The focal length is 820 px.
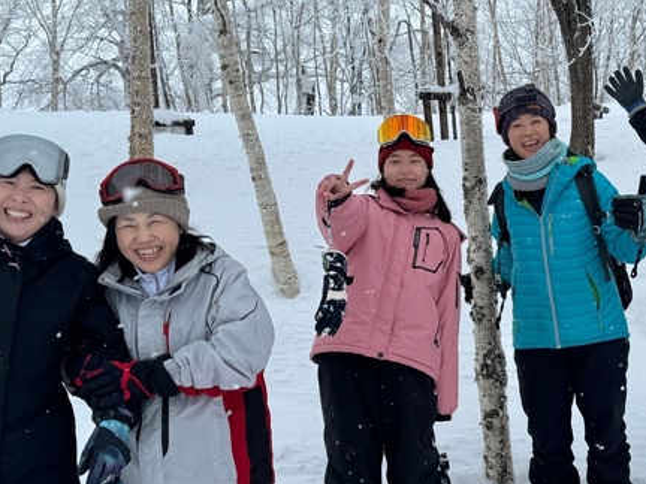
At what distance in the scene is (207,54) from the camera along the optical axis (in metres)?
33.0

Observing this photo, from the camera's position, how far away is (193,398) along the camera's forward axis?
266 centimetres

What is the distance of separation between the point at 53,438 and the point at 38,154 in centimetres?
87

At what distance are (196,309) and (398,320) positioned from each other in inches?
35.3

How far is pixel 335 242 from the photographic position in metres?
3.37

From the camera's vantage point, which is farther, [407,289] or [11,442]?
[407,289]

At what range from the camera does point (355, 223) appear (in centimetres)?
335

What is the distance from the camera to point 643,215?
329 centimetres

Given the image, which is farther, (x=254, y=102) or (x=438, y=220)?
(x=254, y=102)

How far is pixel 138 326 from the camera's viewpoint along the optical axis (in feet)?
8.99

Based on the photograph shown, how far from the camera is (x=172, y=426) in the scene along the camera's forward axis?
263 cm

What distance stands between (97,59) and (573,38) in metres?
30.8

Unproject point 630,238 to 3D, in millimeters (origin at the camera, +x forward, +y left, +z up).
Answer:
(3339, -1309, 15)

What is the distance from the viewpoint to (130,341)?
2733 mm

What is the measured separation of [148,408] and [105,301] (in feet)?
1.27

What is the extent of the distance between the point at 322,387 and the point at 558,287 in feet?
3.60

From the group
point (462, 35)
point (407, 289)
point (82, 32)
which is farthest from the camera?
point (82, 32)

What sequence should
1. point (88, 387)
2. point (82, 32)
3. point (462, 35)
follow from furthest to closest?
point (82, 32) > point (462, 35) > point (88, 387)

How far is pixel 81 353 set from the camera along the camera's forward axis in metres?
2.66

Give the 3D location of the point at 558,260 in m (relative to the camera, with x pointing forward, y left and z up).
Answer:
(3.48, -1.03, -0.08)

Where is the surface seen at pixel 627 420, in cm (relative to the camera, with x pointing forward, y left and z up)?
(503, -195, -115)

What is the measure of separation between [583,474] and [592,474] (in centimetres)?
77
